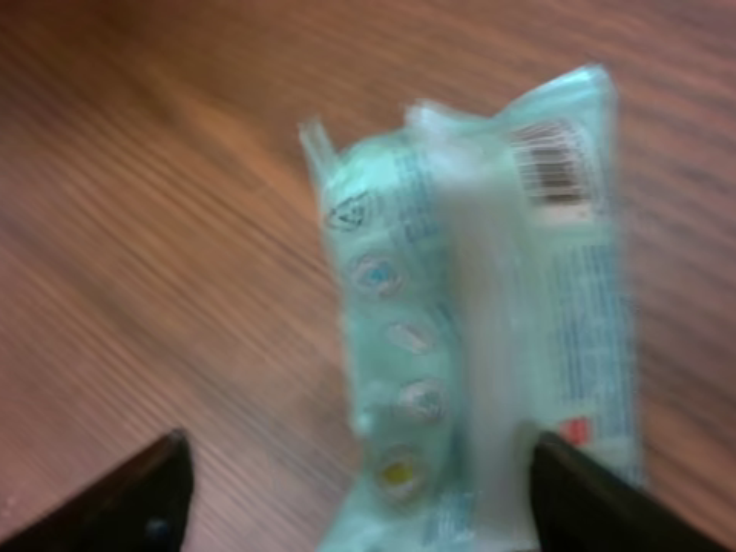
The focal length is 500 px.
- How far from the camera would you say point column 704, row 350 is? Round it.
- Approx. 0.13m
- How far off is point column 595, row 367 from whoever took this picture? Round it.
- Approx. 0.11m
- What's the camera depth reading for point column 692, row 80? Round it.
- Approx. 0.13m
- what is distance of point column 643, row 91 to the camera
Round it.
- Approx. 0.13m
- How far from the camera would you say point column 72, row 462 is? Round it.
- Approx. 0.17m
- How far is point column 730, row 138 from where the picture was taken? Round it.
- Approx. 0.13m
